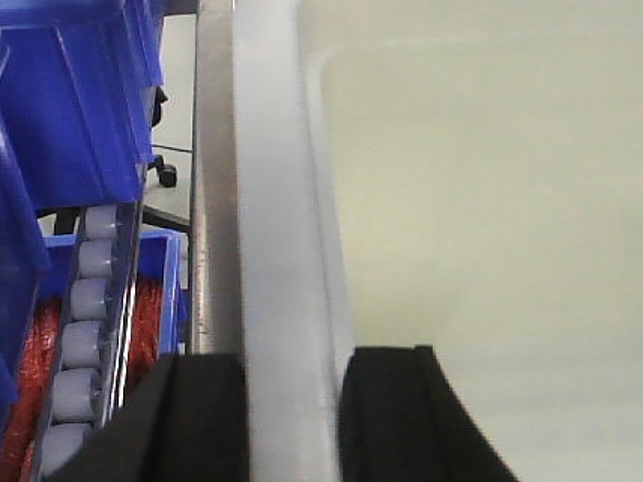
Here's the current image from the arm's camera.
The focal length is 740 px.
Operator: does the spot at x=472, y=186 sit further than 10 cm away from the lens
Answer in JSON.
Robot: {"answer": true}
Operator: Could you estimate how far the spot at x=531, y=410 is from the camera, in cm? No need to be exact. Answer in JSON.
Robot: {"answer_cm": 33}
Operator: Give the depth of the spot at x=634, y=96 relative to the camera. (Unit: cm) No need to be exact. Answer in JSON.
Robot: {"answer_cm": 20}
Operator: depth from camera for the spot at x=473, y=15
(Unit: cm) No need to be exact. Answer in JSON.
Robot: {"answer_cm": 18}
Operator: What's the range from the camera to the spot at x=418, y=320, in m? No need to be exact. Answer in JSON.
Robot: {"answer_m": 0.33}
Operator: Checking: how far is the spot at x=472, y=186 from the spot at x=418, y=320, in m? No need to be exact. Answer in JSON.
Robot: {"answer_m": 0.10}
